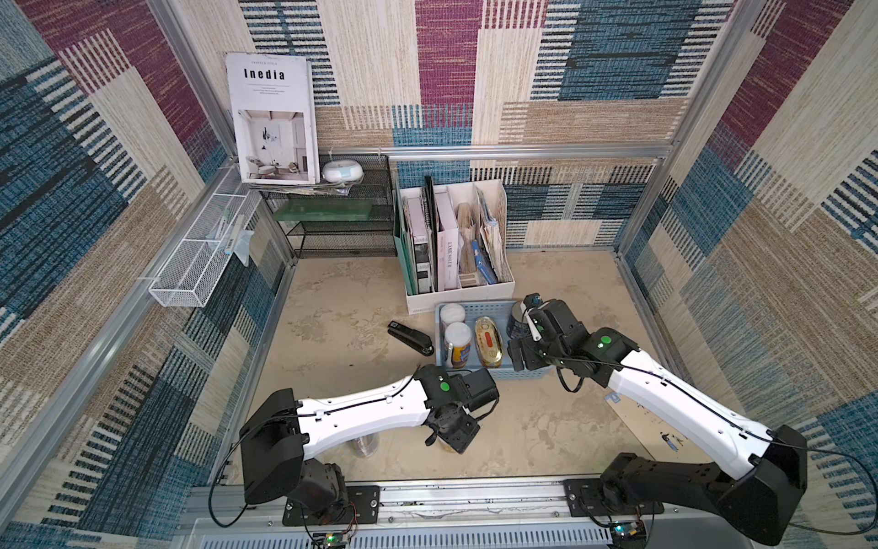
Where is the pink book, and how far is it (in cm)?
(447, 217), 96.4 cm
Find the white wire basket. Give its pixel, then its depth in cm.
(185, 279), 71.1 cm
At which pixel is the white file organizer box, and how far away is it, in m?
(459, 238), 0.958 m
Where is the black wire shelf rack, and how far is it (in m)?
(363, 220), 0.962 m
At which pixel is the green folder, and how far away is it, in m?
(405, 246), 0.867 m
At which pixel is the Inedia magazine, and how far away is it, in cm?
(276, 111), 78.3 cm
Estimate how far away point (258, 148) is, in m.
0.802
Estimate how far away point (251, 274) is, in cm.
103.6
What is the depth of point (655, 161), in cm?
101.0
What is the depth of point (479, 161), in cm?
101.0
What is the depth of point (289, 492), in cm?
45.0
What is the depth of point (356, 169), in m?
0.890
